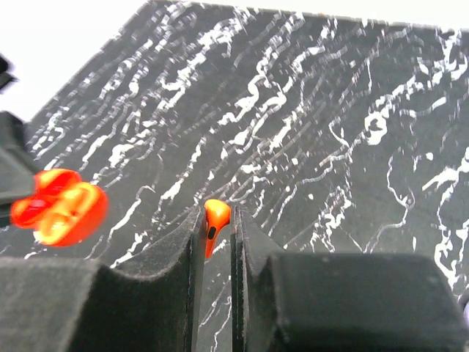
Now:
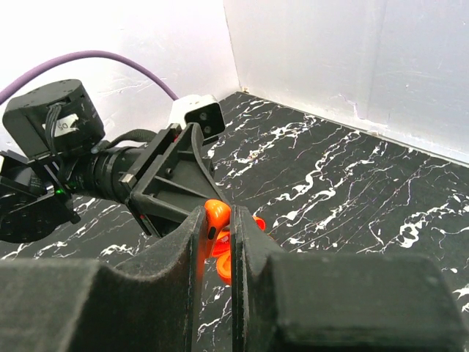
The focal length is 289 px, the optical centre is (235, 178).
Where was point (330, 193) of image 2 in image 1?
[280, 99]
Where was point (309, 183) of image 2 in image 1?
[254, 94]
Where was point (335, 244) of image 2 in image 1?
[295, 160]
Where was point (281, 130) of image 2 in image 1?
[210, 36]
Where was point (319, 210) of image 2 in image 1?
[271, 124]
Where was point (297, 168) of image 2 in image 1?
[236, 78]
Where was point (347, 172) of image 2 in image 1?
[295, 68]
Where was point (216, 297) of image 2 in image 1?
hidden
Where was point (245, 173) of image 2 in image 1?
[178, 101]
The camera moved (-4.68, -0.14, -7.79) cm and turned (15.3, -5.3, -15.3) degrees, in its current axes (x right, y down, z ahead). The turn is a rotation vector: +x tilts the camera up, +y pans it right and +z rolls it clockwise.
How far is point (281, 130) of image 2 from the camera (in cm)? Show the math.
In image 1: (210, 36)
Lens distortion: small
Without the rotation = (210, 36) rotated by (-15.3, 5.3, 15.3) degrees = (263, 124)
Parallax in x = 263 − 281 = -18 px
Pixels from centre = 263 − 235 = 28 px
Depth = (focal length × move right − pixels from centre × move ahead) / parallax = (289 × (-4.68) − 28 × (-7.79)) / (-18) = (-1352.52 − (-218.12)) / (-18) = -1134.4 / (-18) = 63.0 cm
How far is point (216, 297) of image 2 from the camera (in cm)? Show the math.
In image 1: hidden, so can't triangulate
Estimated depth ≈ 37.0 cm
